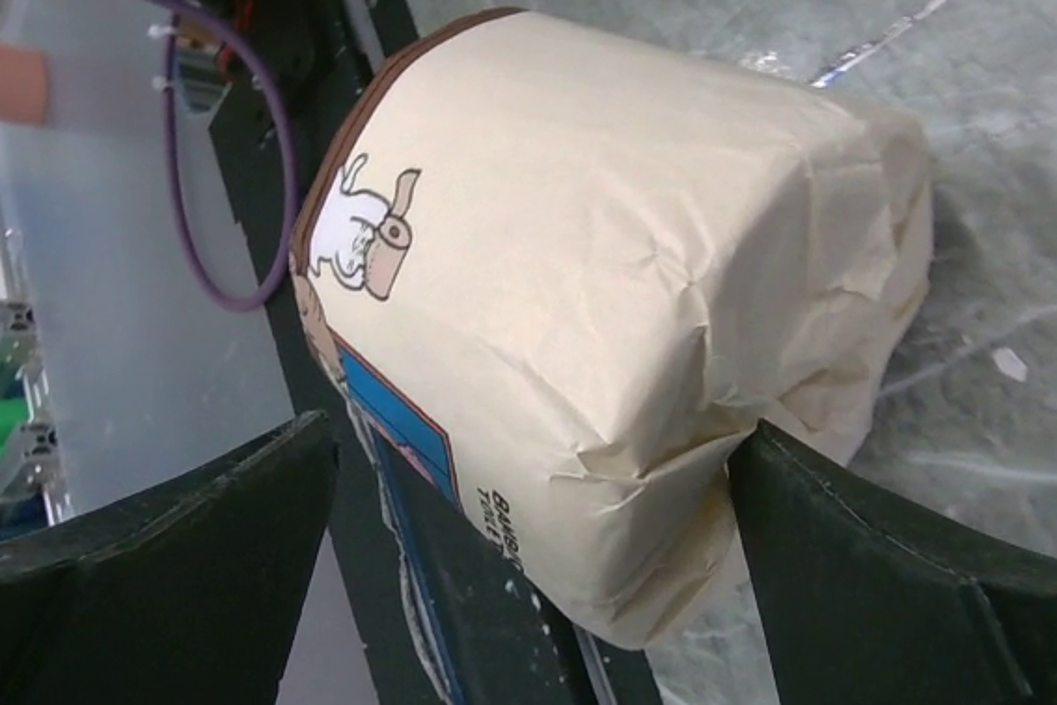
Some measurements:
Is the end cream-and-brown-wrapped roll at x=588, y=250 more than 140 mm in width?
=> No.
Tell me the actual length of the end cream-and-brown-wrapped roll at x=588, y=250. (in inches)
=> 5.4 in.
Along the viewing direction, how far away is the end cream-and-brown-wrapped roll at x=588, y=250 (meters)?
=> 0.117 m.
